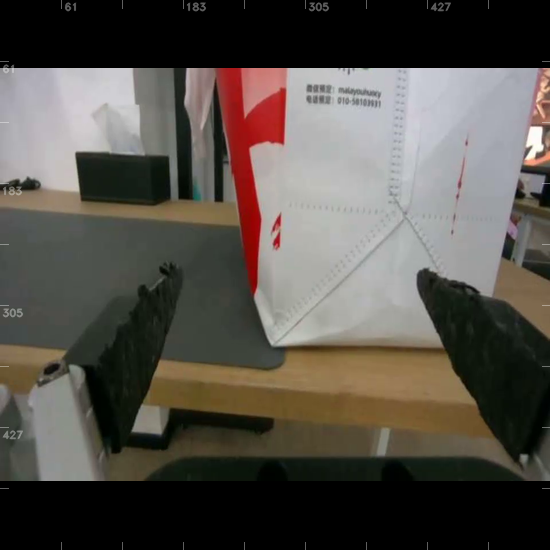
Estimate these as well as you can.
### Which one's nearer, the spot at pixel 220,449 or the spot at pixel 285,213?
The spot at pixel 285,213

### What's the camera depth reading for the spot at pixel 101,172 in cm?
~73.2 centimetres

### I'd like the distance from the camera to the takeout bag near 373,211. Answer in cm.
~22.9 centimetres

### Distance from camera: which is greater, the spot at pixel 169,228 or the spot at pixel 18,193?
The spot at pixel 18,193

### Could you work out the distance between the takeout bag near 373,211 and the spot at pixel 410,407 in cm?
~12.3 centimetres

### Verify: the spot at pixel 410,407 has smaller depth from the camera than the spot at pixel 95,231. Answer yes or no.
Yes

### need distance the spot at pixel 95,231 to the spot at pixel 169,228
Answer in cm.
~13.1 centimetres

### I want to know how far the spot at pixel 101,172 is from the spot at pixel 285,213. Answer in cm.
~70.6 centimetres

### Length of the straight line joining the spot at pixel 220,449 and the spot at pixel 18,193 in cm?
~92.4 centimetres

